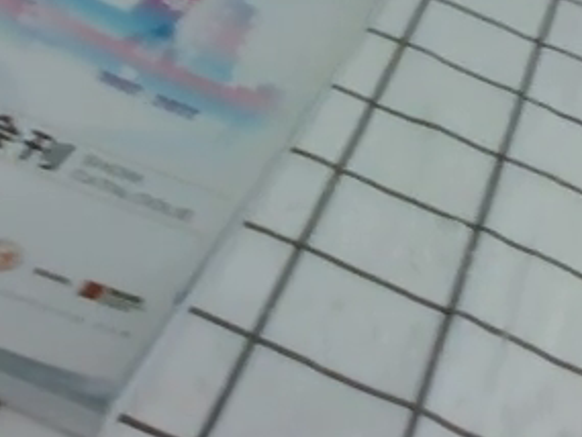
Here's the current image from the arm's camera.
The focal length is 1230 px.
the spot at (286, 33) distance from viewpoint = 16.2 inches
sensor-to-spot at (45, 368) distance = 11.4 inches
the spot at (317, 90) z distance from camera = 15.7 inches
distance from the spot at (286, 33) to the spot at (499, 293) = 4.5 inches
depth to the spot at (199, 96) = 14.7 inches
